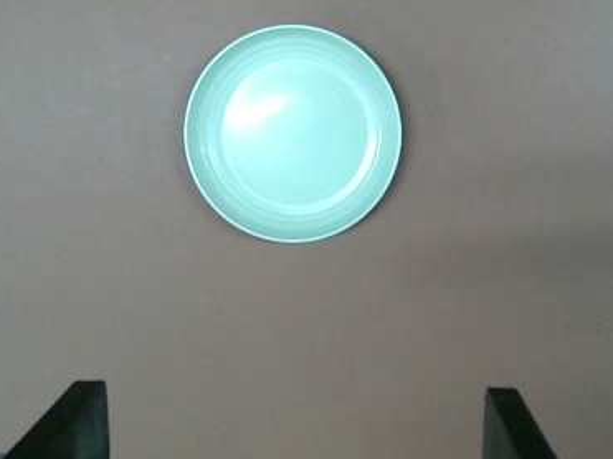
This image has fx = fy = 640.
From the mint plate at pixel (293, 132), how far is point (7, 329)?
34.8 centimeters
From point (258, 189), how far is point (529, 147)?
26.1 centimeters
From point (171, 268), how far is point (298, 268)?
12.5 centimeters
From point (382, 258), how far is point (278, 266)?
10.1 centimeters
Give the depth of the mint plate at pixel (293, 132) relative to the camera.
60.4 centimeters
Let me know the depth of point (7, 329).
66.1 centimeters
